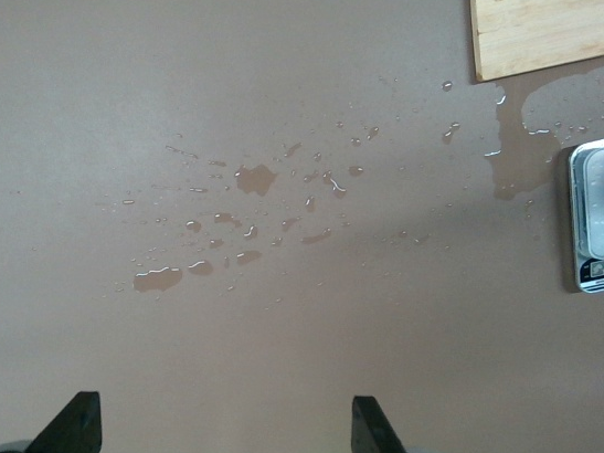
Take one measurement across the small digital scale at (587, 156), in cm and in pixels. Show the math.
Physical span ≈ 19.9 cm
Edge pixels: (586, 144), (586, 292)
Span in the image = 292 − 144 = 148 px
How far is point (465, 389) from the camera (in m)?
0.64
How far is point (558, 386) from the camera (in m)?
0.64
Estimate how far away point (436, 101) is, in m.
0.55
